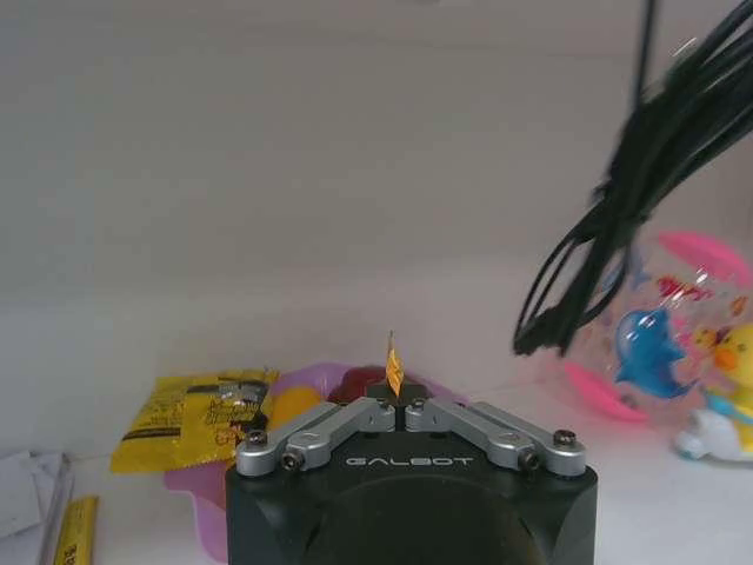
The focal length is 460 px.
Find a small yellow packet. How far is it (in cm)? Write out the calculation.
Location: (192, 423)
Endpoints: (129, 427), (268, 414)
Apparent size = √((268 − 129)² + (427 − 414)²) = 140 px
Actual size ≈ 8.7 cm
Depth = focal length × actual size / apparent size = 460 × 8.7 / 140 = 28.6 cm
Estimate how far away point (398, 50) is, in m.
0.363
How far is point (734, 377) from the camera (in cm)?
35.5
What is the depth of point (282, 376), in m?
0.403
